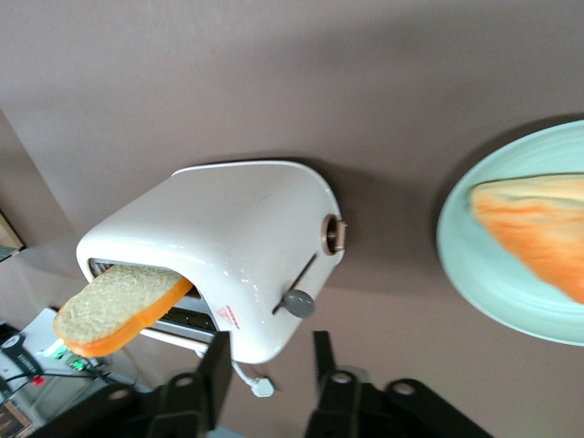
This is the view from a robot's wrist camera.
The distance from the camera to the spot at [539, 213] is 245 mm.
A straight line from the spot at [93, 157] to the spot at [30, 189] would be 261 mm long.
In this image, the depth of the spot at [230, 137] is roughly 385 mm.
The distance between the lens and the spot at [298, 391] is 609 mm.
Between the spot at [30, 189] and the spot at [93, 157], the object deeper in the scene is the spot at [30, 189].
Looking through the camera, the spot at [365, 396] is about 103 mm away.
